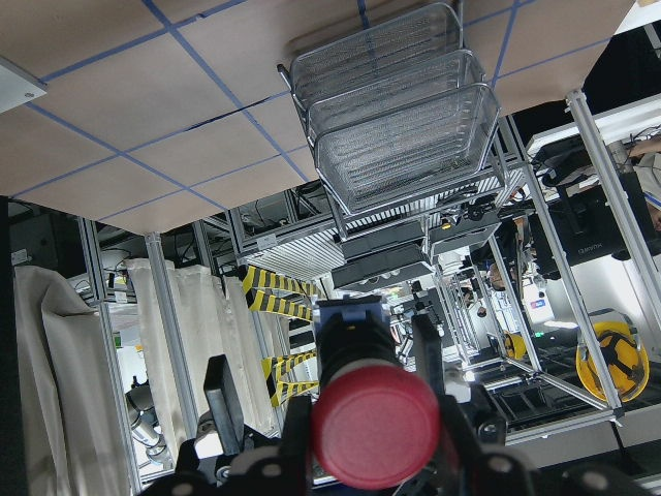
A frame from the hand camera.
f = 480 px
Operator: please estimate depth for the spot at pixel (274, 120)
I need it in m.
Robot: 0.896
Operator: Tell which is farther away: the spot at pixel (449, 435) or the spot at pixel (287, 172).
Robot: spot at pixel (287, 172)
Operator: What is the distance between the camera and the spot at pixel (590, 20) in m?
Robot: 0.852
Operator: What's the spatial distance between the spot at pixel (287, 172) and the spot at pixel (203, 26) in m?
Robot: 0.559
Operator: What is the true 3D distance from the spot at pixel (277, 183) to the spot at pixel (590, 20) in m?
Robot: 0.743
